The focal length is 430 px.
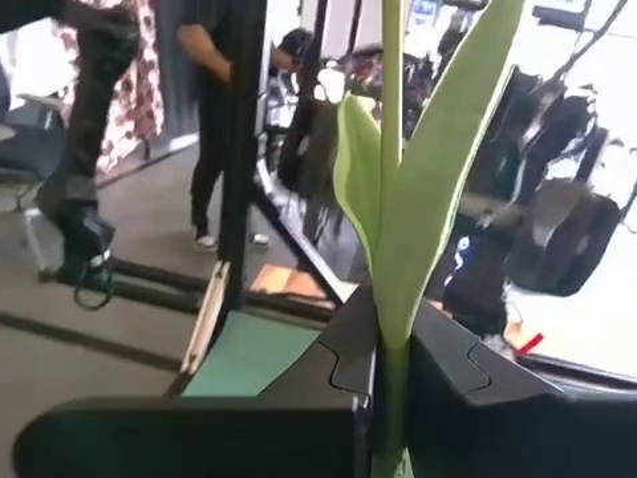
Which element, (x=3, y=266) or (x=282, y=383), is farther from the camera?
(x=3, y=266)

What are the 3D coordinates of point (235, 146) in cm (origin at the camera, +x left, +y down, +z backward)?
(10.4, -11.7, -55.3)

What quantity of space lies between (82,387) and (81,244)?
119.2 centimetres

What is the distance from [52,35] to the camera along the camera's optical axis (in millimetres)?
2717

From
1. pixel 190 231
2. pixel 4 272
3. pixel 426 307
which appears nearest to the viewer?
pixel 426 307

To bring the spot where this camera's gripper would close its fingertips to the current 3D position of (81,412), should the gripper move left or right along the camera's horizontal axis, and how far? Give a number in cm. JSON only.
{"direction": "left", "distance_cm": 3.7}

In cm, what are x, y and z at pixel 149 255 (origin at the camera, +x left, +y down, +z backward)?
(92.5, 9.0, -244.0)

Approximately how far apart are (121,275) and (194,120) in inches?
141.26

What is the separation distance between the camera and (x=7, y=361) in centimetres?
169.2

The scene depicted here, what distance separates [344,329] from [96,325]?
2.11 meters

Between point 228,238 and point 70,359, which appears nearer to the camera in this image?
point 228,238

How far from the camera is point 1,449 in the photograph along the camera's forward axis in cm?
138.7

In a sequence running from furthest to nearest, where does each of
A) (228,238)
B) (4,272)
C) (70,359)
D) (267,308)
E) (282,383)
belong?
(4,272), (70,359), (267,308), (228,238), (282,383)

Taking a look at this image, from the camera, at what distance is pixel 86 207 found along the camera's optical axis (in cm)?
66.2

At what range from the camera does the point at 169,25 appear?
11.831 ft

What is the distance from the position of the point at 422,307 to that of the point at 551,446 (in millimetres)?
51

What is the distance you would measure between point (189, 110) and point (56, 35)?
1.31 m

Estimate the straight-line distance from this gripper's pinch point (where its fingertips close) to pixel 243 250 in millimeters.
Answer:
528

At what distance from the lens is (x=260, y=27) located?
49.4cm

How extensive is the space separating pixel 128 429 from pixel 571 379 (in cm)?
78.0

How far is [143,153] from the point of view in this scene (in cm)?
377.1

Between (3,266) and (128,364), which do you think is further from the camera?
(3,266)

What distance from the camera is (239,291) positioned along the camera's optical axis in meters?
0.65

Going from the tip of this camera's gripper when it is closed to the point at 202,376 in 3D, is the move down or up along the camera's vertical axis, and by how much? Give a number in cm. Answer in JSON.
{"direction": "down", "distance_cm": 16.2}

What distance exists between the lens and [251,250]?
639 millimetres

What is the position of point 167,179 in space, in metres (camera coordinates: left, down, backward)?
(1.165, -0.462, -3.442)

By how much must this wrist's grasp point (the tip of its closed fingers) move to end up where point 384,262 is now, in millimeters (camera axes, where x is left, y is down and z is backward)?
(5, -13, 17)
